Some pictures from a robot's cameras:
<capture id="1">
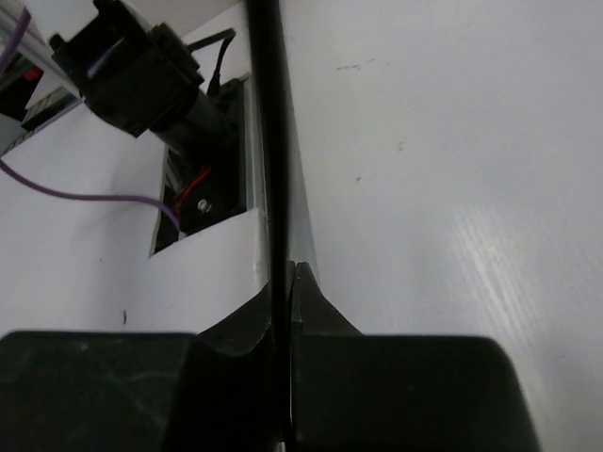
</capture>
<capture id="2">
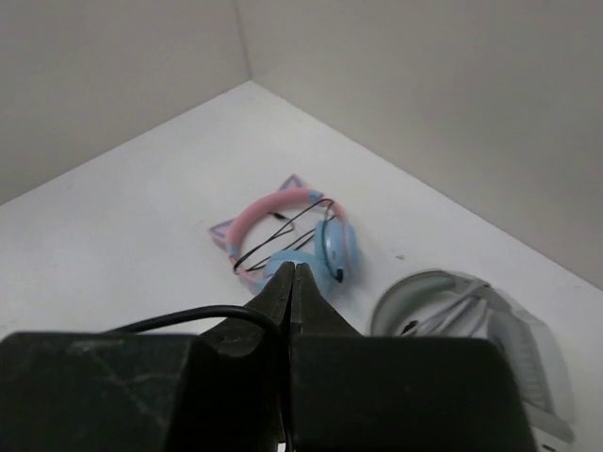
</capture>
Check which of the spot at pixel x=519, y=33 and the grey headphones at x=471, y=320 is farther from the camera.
the grey headphones at x=471, y=320
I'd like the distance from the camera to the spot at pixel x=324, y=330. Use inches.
about 3.1 in
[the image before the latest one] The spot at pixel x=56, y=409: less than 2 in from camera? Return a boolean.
true
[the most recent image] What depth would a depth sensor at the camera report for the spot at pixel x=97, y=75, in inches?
about 25.9 in
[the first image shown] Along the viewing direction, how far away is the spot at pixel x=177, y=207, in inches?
about 14.5 in
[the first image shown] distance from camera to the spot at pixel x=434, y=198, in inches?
about 9.8 in
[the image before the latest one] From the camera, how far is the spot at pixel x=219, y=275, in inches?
about 11.8 in
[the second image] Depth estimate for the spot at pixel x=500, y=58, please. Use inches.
about 16.0 in
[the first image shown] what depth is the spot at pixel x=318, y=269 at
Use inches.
about 10.4 in
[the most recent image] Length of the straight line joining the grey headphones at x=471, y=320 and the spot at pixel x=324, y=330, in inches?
about 17.3 in
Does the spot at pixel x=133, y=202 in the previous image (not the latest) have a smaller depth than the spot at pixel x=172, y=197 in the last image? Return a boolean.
true
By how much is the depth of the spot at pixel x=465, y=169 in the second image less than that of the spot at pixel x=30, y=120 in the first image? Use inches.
9.8 in
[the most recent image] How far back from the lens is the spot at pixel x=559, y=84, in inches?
about 14.8 in
